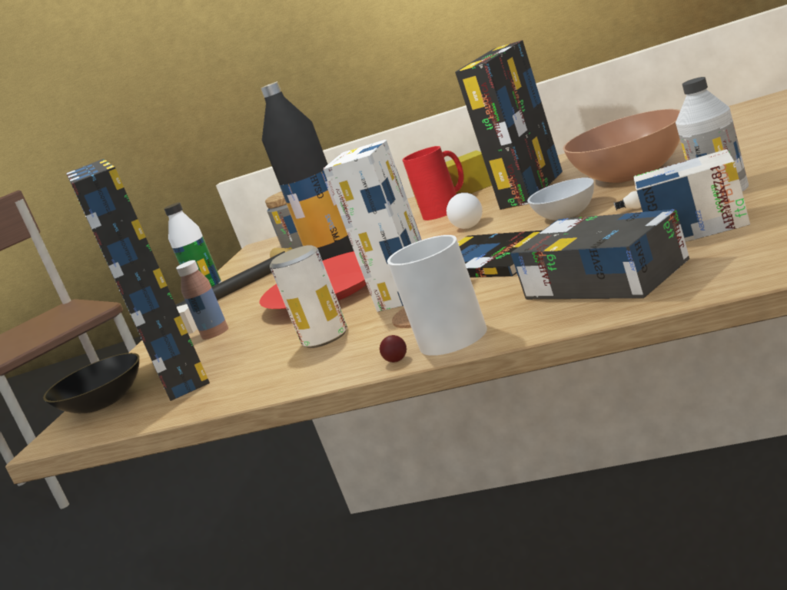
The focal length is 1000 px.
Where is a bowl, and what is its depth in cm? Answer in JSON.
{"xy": [566, 204], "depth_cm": 143.3}
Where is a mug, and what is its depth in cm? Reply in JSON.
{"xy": [437, 295], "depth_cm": 111.2}
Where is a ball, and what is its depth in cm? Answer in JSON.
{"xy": [393, 348], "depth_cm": 114.6}
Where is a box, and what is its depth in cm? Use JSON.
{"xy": [509, 124], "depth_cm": 158.8}
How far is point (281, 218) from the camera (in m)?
1.829
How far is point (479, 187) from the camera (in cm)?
182.3
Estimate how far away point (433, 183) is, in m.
1.716
